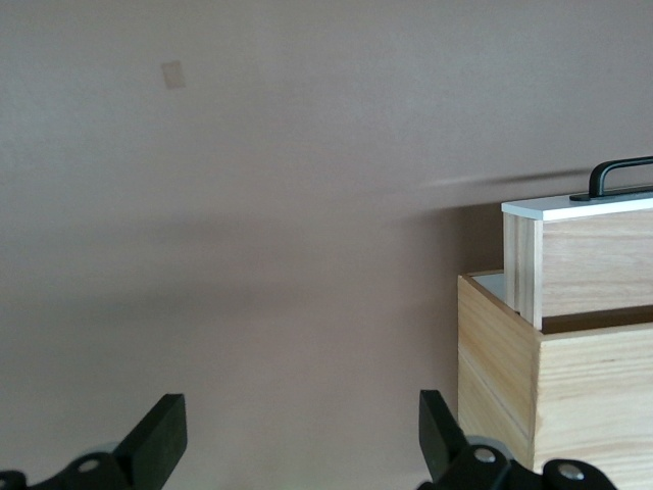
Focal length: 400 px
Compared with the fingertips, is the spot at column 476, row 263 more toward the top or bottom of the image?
The spot at column 476, row 263 is nearer the top of the image than the fingertips.
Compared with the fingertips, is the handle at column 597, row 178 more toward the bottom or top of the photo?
The handle at column 597, row 178 is nearer the top of the photo than the fingertips.
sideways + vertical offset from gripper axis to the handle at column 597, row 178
You'd move 27.3 cm to the right and 11.2 cm up.
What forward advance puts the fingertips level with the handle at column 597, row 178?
23.2 cm along the approach axis.
